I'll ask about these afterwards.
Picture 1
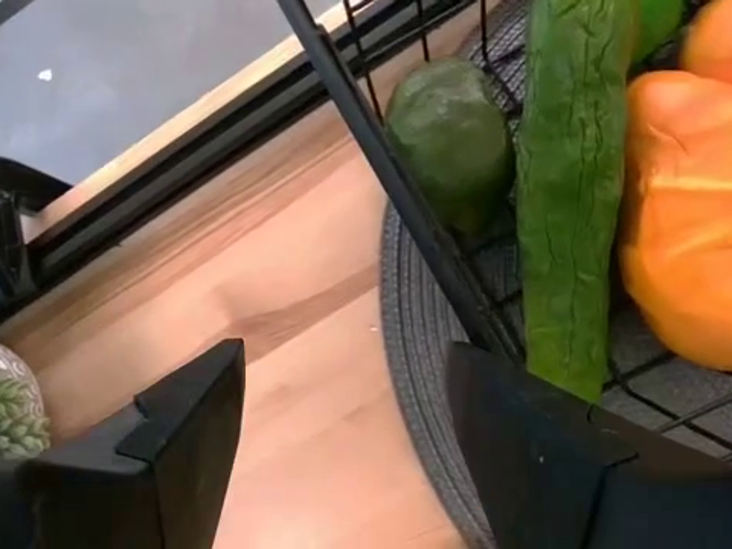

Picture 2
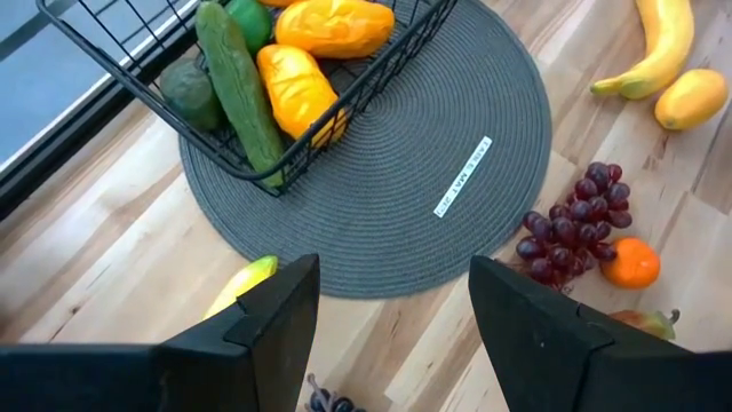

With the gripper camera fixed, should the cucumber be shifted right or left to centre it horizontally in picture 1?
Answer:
left
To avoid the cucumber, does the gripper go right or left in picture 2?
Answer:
right
